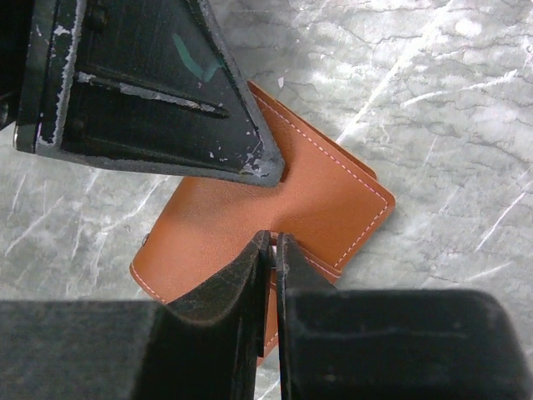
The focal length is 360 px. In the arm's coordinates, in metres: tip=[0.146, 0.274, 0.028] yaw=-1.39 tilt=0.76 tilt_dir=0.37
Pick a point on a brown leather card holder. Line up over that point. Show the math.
Brown leather card holder: at (330, 204)
Going straight down, the gripper lands at: (286, 231)
Error right in the picture ≈ 0.021 m
Error up in the picture ≈ 0.015 m
Picture right, in the arm's axes = (cos(yaw), sin(yaw)) = (cos(-1.39), sin(-1.39)) = (0.180, -0.984)
Picture up, in the arm's axes = (-sin(yaw), cos(yaw)) = (0.984, 0.180)
Move = error right · picture right + error up · picture up = 0.021 · (0.180, -0.984) + 0.015 · (0.984, 0.180) = (0.019, -0.018) m
Goal = tip + move = (0.146, 0.274) + (0.019, -0.018) = (0.165, 0.256) m
Distance to move = √(0.019² + (-0.018)²) = 0.026 m
Already lined up (within 0.02 m)? 0.026 ≥ 0.02, so no
